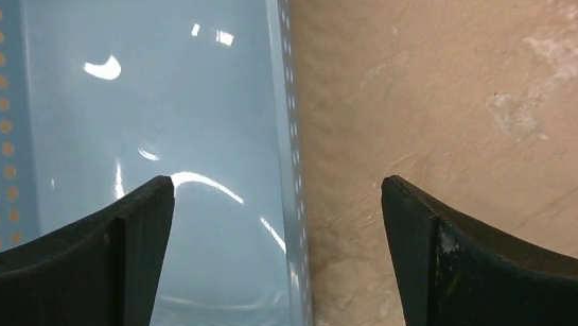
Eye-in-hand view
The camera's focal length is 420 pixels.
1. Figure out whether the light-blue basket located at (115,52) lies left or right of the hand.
left
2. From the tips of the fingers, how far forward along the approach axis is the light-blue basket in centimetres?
around 14.0 cm
